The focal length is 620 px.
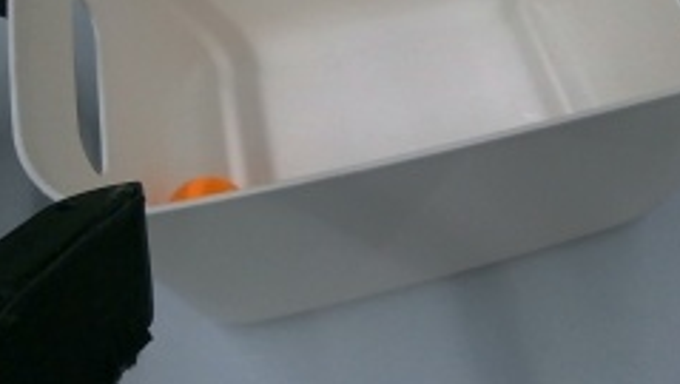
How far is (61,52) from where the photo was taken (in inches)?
8.85

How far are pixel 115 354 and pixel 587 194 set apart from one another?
20.1 centimetres

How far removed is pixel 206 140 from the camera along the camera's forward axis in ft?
1.109

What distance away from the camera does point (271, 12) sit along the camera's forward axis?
0.351 metres

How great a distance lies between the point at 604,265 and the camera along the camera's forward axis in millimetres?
303

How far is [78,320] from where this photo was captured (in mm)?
71

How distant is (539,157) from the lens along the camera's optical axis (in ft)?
0.618

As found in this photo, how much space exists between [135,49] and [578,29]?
0.237 m

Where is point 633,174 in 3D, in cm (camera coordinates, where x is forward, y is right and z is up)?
(22.8, 11.2, 0.6)

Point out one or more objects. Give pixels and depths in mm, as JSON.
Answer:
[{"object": "white bin", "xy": [413, 169], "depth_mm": 173}]

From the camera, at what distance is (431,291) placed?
303 millimetres

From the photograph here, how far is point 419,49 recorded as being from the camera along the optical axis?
36.3 centimetres

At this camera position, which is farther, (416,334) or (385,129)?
(385,129)

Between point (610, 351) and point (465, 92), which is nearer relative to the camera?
point (610, 351)

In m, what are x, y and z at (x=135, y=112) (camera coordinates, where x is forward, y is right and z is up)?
(0.285, -0.092, 0.036)

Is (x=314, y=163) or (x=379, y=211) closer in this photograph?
(x=379, y=211)

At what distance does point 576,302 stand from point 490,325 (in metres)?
0.044

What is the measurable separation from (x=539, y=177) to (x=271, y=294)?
11.3 cm
